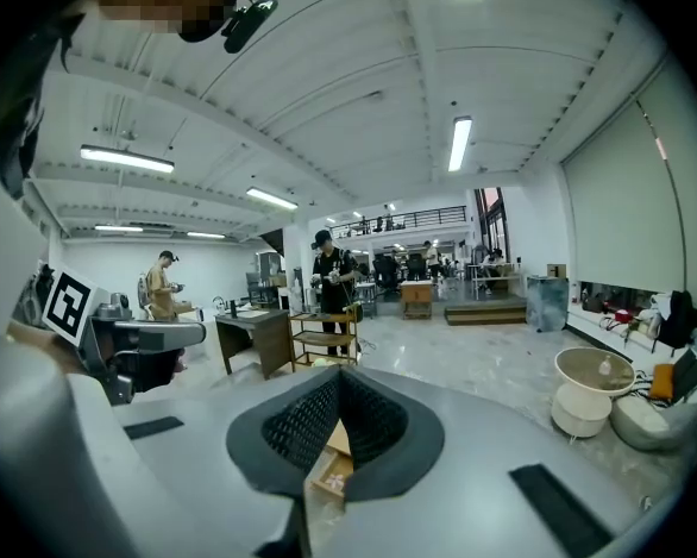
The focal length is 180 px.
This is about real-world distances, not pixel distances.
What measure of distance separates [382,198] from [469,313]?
116.82 inches

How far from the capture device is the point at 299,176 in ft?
9.416

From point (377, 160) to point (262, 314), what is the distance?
2.791 meters

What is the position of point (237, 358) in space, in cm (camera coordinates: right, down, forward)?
(-161.1, 116.3, 223.4)

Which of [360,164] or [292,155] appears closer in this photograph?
[292,155]

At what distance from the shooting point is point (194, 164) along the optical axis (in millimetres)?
1874

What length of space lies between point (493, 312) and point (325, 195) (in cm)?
411.4

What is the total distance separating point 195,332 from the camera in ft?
0.509

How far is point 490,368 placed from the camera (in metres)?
1.507

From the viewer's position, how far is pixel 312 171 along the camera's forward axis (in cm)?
262.9

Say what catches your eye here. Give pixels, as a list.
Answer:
- open drawer [327, 470]

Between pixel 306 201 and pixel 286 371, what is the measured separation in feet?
11.803

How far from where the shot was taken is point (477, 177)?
9.264 ft

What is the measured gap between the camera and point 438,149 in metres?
2.173

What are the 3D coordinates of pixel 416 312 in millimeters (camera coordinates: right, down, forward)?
(1410, 684, 3560)

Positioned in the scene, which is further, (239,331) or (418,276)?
(418,276)

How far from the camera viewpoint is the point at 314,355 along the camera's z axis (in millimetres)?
2061

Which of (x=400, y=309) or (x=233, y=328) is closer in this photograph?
(x=233, y=328)
